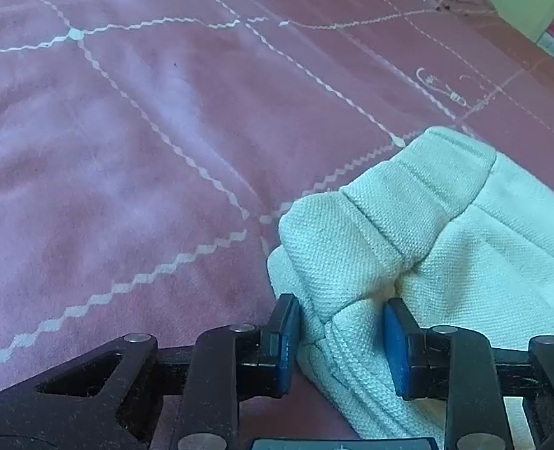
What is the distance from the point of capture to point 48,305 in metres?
0.13

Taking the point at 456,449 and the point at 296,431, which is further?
the point at 296,431

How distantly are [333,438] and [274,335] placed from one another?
4.7 centimetres

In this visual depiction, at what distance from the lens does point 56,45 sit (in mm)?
219

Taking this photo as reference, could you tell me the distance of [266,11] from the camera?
1.242ft

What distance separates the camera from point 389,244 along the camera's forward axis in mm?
157

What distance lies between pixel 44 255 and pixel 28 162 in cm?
4.6

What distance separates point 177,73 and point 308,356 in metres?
0.17

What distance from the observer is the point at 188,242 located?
168mm

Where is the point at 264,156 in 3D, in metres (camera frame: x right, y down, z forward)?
(-0.006, -0.032, 0.225)

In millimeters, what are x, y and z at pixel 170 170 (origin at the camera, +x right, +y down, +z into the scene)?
(-44, -22, 192)

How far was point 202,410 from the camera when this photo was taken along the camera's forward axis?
73 millimetres

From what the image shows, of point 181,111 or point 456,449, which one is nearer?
point 456,449

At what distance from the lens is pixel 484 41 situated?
2.137ft

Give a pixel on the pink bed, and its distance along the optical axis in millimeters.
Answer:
[88, 149], 180 millimeters

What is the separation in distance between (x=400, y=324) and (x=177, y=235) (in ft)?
0.28

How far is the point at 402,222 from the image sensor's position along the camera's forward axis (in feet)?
0.53

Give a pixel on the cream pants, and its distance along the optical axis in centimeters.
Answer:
(476, 263), 16.0 centimeters

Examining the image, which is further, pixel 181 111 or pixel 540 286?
pixel 181 111
